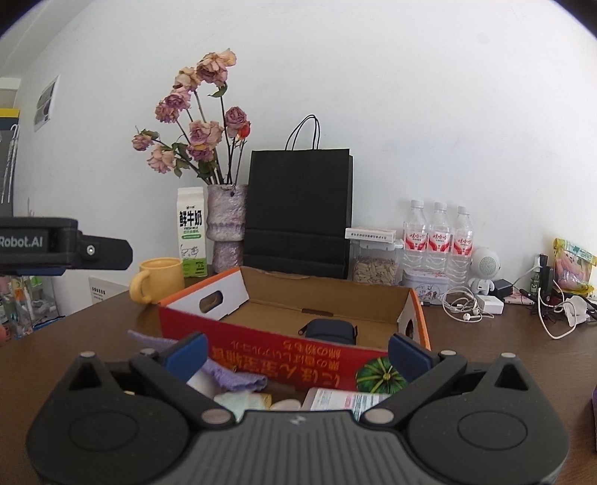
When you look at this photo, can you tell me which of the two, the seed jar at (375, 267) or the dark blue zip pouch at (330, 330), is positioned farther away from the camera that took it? That would be the seed jar.
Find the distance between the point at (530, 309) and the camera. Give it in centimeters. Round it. The depth is 51 cm.
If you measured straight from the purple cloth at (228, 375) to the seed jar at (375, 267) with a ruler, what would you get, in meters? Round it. They're about 0.45 m apart.
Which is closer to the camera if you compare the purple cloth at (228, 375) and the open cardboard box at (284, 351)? Going with the purple cloth.
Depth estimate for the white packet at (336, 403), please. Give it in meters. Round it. It's roughly 0.21 m from the lens.
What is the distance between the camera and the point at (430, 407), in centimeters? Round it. Somewhere near 5 cm.
